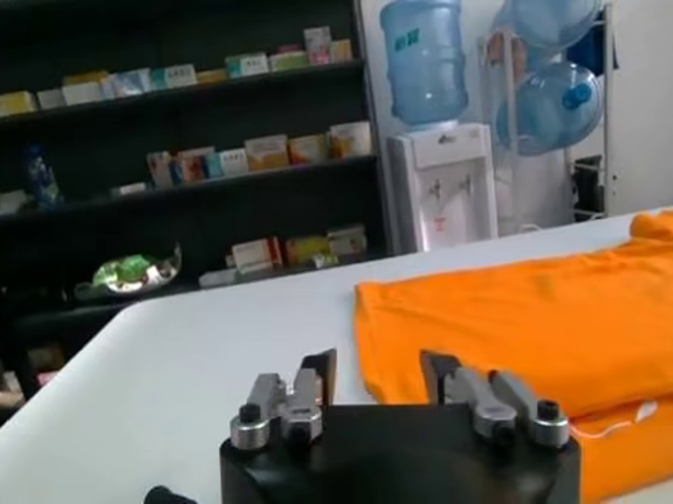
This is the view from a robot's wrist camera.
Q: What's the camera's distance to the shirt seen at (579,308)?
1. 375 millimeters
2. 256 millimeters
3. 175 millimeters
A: 1. 375 millimeters
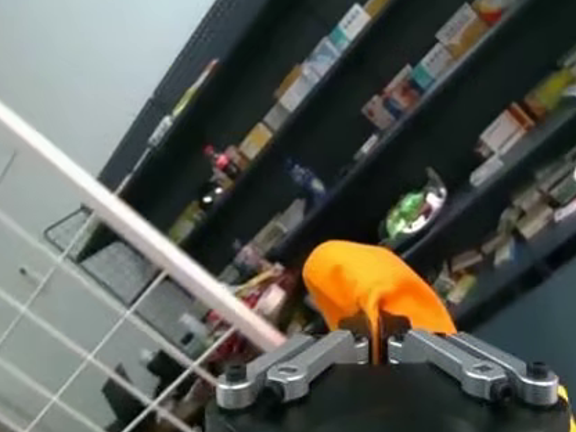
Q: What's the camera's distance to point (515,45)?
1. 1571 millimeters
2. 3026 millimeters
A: 1. 1571 millimeters
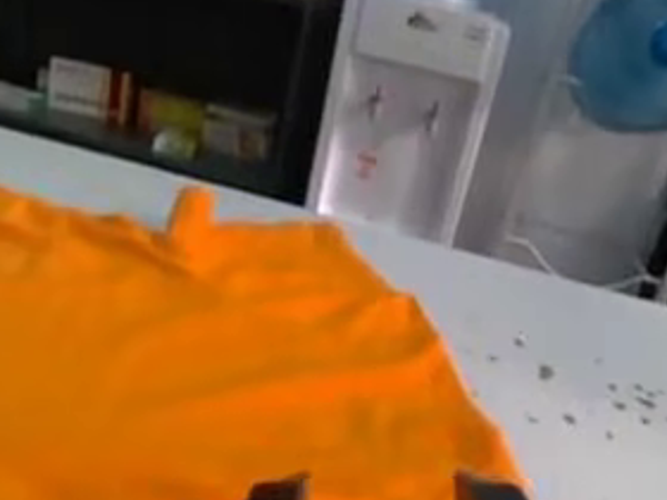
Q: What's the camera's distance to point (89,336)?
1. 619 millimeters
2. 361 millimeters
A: 2. 361 millimeters
